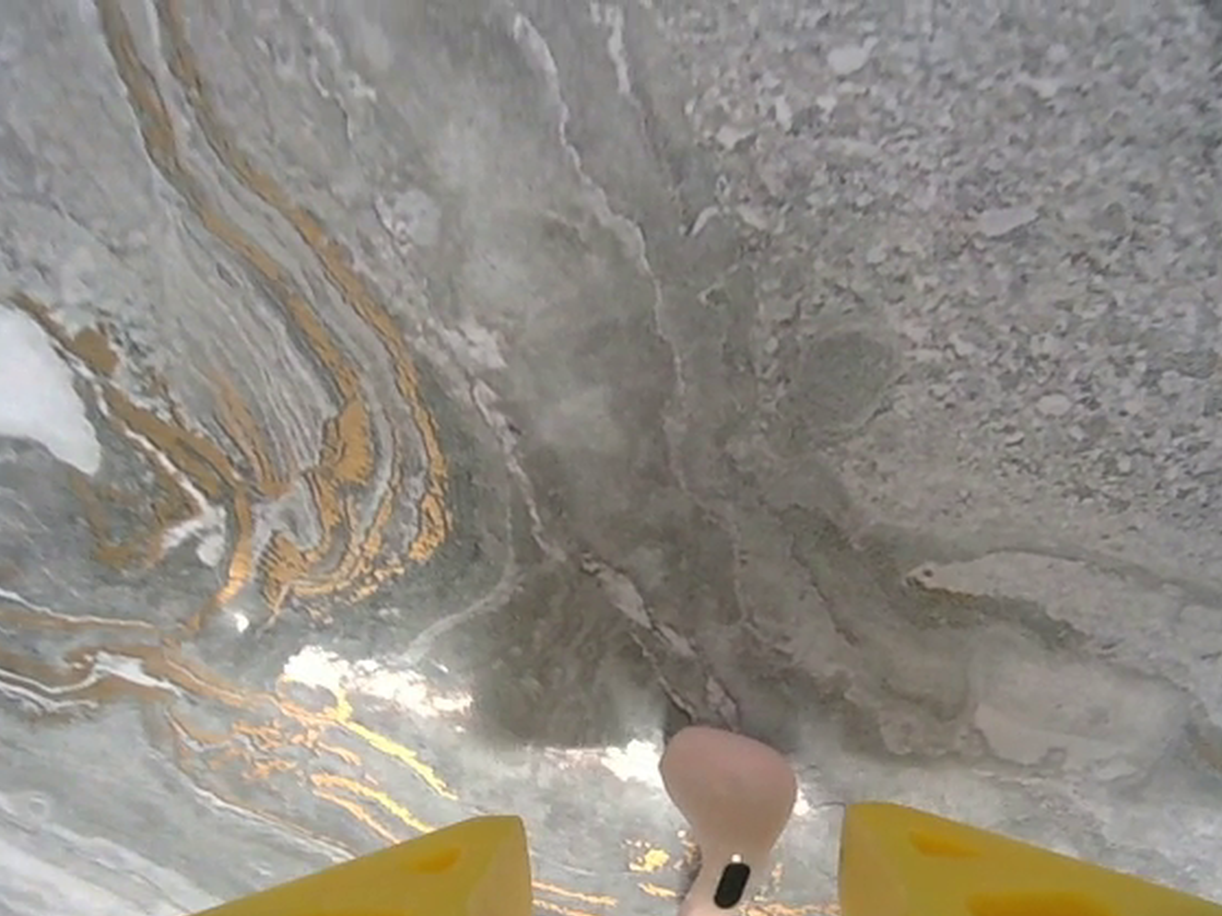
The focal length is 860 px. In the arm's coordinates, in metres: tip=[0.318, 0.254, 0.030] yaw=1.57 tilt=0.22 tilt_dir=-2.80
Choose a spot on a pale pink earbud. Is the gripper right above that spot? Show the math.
Pale pink earbud: pixel (731, 785)
Going straight down, the gripper lands at: (689, 794)
Error right in the image ≈ 0.005 m
Error up in the image ≈ 0.002 m
Image right, in the arm's axes = (cos(yaw), sin(yaw)) = (cos(1.57), sin(1.57)) = (0.001, 1.000)
Image up, in the arm's axes = (-sin(yaw), cos(yaw)) = (-1.000, 0.001)
Move = error right × image right + error up × image up = 0.005 × (0.001, 1.000) + 0.002 × (-1.000, 0.001) = (-0.002, 0.005) m
New position = tip + move = (0.318, 0.254) + (-0.002, 0.005) = (0.316, 0.259) m
Length of the move = √((-0.002)² + 0.005²) = 0.005 m
Lined up (within 0.02 m)? 0.005 < 0.02, so yes
